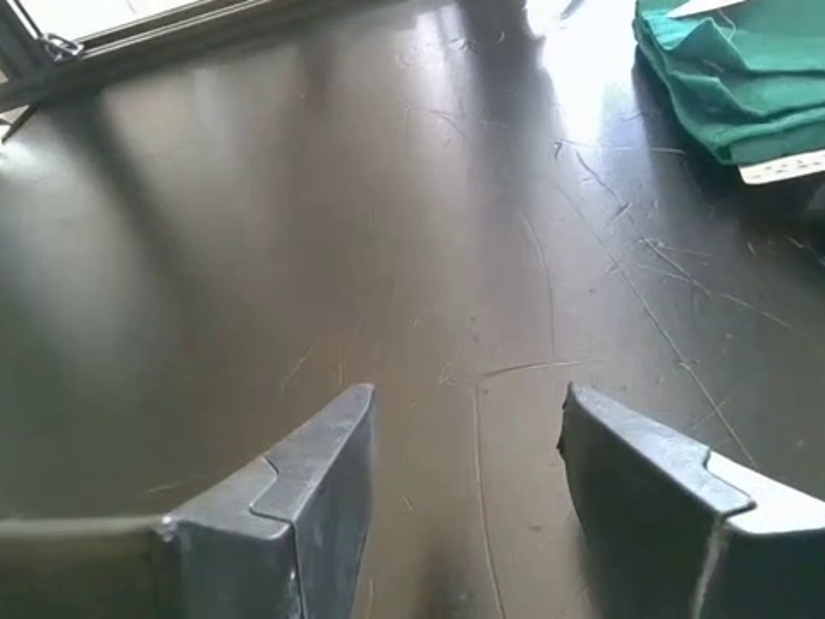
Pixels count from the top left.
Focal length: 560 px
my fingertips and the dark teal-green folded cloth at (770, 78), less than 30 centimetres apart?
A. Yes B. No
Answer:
A
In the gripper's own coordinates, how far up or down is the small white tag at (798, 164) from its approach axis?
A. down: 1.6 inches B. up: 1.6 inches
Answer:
B
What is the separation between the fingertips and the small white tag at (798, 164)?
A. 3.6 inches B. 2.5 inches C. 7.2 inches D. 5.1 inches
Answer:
D
